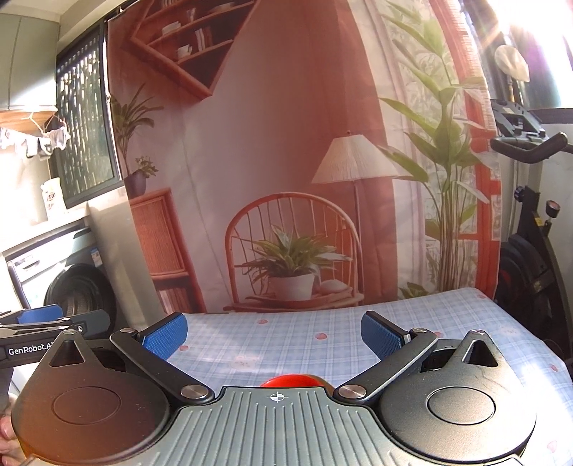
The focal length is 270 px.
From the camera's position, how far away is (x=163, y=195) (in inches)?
31.92

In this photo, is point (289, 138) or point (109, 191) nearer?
point (289, 138)

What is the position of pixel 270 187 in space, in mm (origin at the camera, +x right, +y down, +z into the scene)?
(-12, -178, 747)

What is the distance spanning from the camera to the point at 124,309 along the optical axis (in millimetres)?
1531

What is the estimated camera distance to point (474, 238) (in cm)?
67.0

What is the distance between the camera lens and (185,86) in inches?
26.83

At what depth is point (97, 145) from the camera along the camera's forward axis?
1.439m

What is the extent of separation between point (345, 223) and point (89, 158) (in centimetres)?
178.5

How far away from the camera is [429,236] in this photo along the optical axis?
71.1 centimetres

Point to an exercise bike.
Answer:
(534, 251)

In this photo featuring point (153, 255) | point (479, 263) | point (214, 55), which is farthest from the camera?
point (153, 255)

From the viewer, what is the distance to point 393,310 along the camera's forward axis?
0.636 metres

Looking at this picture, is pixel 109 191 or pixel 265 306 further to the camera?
pixel 109 191

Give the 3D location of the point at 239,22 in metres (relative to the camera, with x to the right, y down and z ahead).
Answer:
(-0.105, -0.684, 0.581)

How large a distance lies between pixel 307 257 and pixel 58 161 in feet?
6.822

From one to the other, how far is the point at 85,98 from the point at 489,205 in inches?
93.15

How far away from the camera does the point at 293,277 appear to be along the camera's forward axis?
82.9 cm

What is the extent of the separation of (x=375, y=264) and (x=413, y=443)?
2.606 ft
